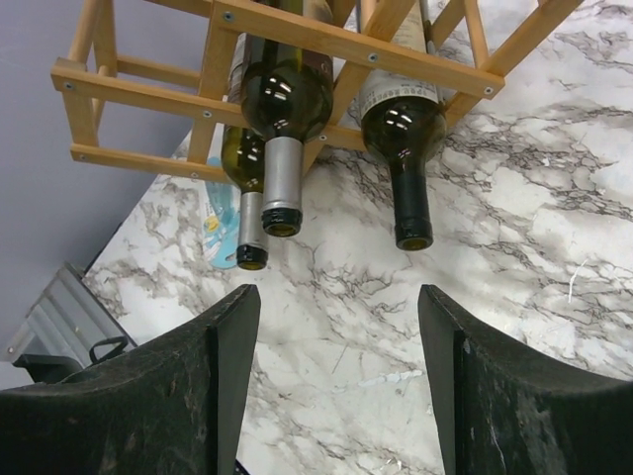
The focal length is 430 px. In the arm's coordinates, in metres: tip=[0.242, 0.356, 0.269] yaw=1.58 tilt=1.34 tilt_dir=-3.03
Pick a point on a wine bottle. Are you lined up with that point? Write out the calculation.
Wine bottle: at (243, 145)
Where the gripper would land if lowered straight down: (462, 383)
Gap right in the picture ≈ -0.159 m
Gap up in the picture ≈ 0.205 m
Picture right, in the arm's axes = (cos(yaw), sin(yaw)) = (cos(1.58), sin(1.58)) = (-0.009, 1.000)
Picture up, in the arm's axes = (-sin(yaw), cos(yaw)) = (-1.000, -0.009)
Move = gap right × picture right + gap up × picture up = -0.159 × (-0.009, 1.000) + 0.205 × (-1.000, -0.009) = (-0.204, -0.161) m
Goal = tip + move = (0.242, 0.356) + (-0.204, -0.161) = (0.038, 0.195) m
Distance to move = √((-0.204)² + (-0.161)²) = 0.260 m
Lined up (within 0.02 m)? 0.260 ≥ 0.02, so no
